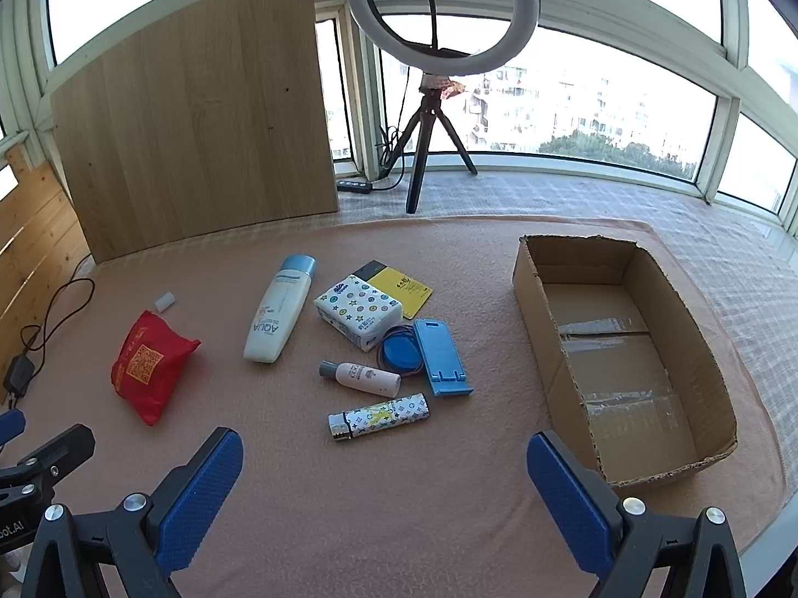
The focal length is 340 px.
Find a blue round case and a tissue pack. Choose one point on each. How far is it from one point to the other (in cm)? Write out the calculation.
Blue round case: at (399, 349), depth ≈ 30.3 cm
Tissue pack: at (357, 312), depth ≈ 31.7 cm
Offset across the image ≈ 5.1 cm
Depth offset = 31.7 - 30.3 = 1.4 cm
Distance = sqrt(offset across the image^2 + depth offset^2) = sqrt(5.1^2 + 1.4^2) = 5.3 cm
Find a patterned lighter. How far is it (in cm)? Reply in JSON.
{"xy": [379, 418], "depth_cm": 26.5}
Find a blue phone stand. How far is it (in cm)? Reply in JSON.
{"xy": [440, 357], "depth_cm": 29.1}
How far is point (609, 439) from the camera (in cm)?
23.2
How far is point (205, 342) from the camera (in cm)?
34.8
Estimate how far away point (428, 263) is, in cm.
39.9
